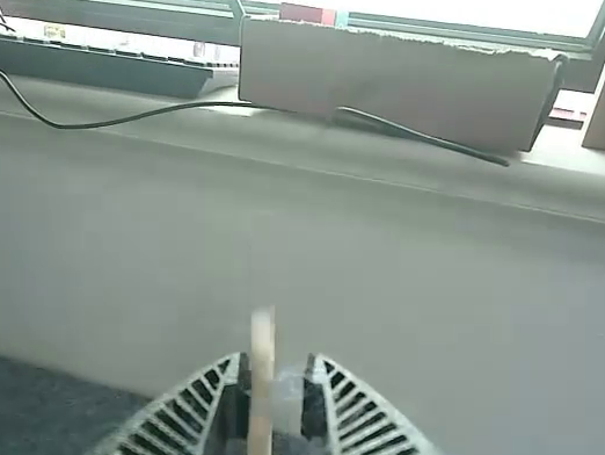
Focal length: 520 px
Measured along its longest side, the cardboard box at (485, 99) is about 180 millimetres.
